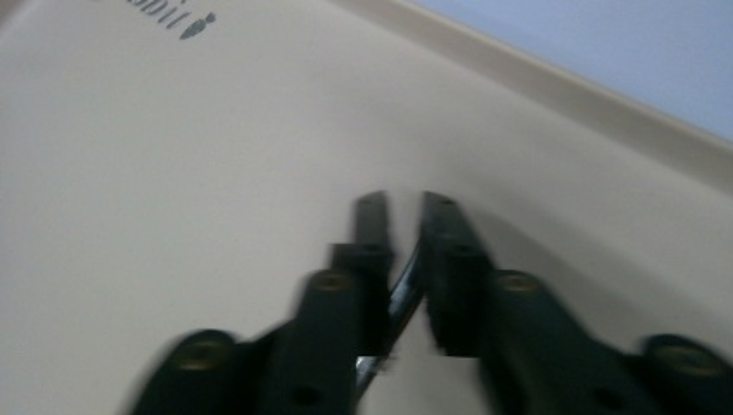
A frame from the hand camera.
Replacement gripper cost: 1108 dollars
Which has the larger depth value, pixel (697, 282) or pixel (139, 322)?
pixel (139, 322)
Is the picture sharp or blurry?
Blurry
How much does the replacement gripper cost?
1108 dollars
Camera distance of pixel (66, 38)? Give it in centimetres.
20.3 cm
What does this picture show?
It shows a blurry close-up of a dark gripper with a thin, shiny dark object at its fingers, above a pale surface with a raised edge.
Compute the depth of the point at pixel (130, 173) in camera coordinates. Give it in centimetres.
16.6 cm
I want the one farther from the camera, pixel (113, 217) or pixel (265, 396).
pixel (113, 217)
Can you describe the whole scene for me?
A dark gripper reaches in from the bottom of the view over a pale, smooth surface, with a thin, shiny dark object at its fingers. Part of some dark lettering and a small carrot-like drawing are printed near the top left. A raised pale edge runs across the upper right, with a light blue area beyond it.
